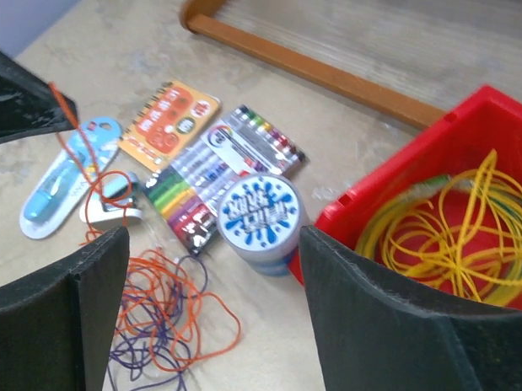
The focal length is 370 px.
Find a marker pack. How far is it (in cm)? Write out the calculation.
Position in the image: (243, 148)
Opposite edges: (167, 221), (275, 128)
Span in the image = sqrt((275 - 167)^2 + (221 - 128)^2) = 143 px
Actual span ≈ 14.0 cm
Depth = focal length * actual span / span in the image = 370 * 14.0 / 143 = 36.2 cm
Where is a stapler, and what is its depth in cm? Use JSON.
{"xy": [101, 214], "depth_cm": 36.6}
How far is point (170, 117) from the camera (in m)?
0.411
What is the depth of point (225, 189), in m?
0.348
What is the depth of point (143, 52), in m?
0.493
